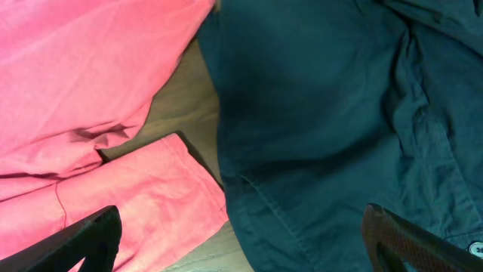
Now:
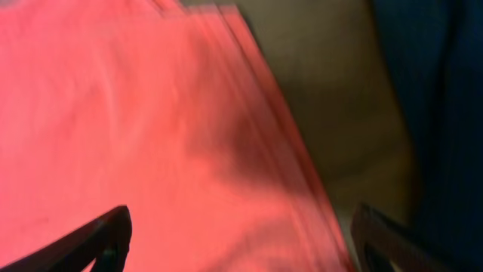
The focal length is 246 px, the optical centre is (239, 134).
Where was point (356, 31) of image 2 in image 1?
[190, 46]
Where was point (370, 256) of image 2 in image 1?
on the gripper
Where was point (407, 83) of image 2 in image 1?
[213, 68]
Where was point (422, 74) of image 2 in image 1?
[217, 64]
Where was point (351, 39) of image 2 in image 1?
[188, 50]
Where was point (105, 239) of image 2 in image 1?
on the gripper
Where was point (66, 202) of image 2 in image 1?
[10, 156]
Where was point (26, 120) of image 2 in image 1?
out of view
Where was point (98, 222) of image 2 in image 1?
on the gripper
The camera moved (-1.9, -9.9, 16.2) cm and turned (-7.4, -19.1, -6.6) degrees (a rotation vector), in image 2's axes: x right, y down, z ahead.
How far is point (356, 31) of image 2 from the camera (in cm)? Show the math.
Same point in image 1: (190, 46)
Lens distortion: small
Corrected for the turn = (190, 46) rotated by (7.4, 19.1, 6.6) degrees = (285, 8)
Parallax in x = 285 − 356 = -71 px
Pixels from centre = 285 − 239 = 46 px
Depth = (focal length × move right − pixels from centre × move ahead) ÷ parallax = (246 × (-1.9) − 46 × 16.2) ÷ (-71) = (-467.4 − 745.2) ÷ (-71) = -1212.6 ÷ (-71) = 17.1 cm
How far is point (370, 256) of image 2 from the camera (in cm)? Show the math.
Same point in image 1: it moves with the camera, so can't triangulate
Depth ≈ 8.3 cm
